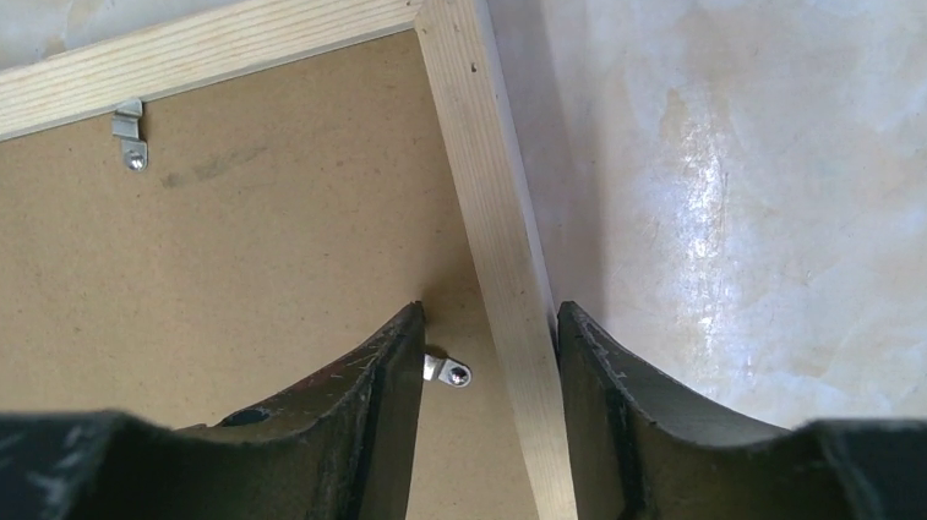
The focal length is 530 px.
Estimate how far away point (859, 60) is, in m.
0.130
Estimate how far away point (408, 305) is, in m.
0.150
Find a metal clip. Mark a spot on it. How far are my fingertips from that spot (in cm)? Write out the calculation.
Where the fingertips would meet: pixel (492, 312), depth ≈ 14.9 cm
Metal clip: pixel (129, 110), depth ≈ 14.7 cm
Ahead = object depth - fingertip depth = 14.7 - 14.9 = -0.2 cm
Right of the fingertips ≈ -10.2 cm
Down from the fingertips ≈ -5.7 cm
Straight-line distance = √(ahead² + right² + down²) = √((-0.2)² + (-10.2)² + (-5.7)²) = 11.7 cm
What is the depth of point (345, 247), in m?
0.155
